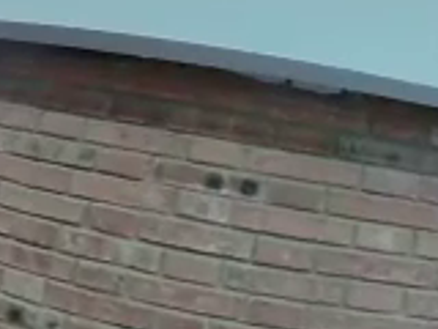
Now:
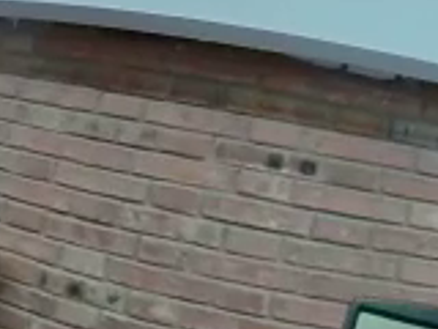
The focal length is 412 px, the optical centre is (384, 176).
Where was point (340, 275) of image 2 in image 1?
[283, 301]
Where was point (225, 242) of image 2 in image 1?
[163, 266]
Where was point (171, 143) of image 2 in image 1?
[109, 163]
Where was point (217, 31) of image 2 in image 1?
[154, 46]
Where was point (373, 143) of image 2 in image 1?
[318, 161]
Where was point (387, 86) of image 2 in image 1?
[332, 101]
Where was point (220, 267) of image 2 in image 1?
[158, 292]
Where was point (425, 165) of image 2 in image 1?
[373, 184]
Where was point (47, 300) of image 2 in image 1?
out of view
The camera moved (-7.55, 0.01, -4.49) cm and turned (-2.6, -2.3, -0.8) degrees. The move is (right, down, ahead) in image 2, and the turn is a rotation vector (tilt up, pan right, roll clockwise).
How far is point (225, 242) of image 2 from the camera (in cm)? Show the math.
Match in image 1: (163, 266)
Lens distortion: too large to triangulate
Depth: about 80.3 cm
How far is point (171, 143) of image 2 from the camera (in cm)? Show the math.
Match in image 1: (109, 163)
Lens distortion: too large to triangulate
Depth: about 81.8 cm
